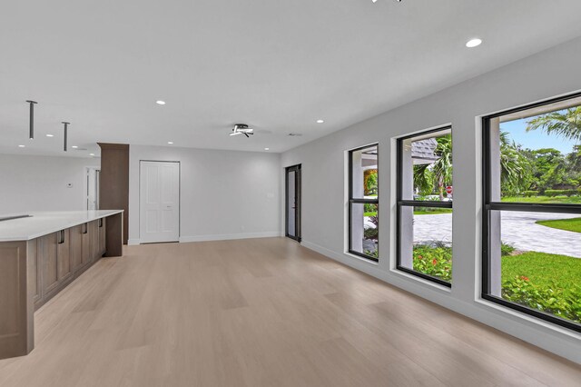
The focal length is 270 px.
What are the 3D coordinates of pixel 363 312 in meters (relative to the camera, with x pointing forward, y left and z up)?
(2.93, -0.80, -1.30)

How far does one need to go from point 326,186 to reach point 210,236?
3.64m

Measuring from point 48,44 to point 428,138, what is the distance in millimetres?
4096

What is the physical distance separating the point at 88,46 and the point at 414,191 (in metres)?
3.92

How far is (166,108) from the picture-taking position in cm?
382

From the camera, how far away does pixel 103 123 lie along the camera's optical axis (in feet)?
15.1

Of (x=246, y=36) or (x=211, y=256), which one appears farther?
(x=211, y=256)

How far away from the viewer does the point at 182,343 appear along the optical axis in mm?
2283

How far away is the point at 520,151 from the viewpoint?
2.62m

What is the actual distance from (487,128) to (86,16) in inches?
143

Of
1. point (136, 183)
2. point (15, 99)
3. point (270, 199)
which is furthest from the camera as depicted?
point (270, 199)

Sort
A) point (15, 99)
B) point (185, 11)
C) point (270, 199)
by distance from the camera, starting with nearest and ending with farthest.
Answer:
point (185, 11)
point (15, 99)
point (270, 199)

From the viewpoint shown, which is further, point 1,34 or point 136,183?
point 136,183

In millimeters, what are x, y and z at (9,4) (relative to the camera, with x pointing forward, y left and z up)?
(1729, 1822, 1228)

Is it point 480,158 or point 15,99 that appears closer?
point 480,158

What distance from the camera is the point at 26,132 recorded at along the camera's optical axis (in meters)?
5.32

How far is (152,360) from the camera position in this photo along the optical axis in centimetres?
205

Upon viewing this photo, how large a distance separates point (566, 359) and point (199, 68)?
4009 millimetres

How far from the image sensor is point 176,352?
85.1 inches

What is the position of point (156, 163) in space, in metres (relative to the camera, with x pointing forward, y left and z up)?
(6.83, 3.43, 0.76)

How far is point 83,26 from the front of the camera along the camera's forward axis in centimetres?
197

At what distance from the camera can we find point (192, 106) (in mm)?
3752

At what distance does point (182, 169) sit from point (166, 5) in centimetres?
570
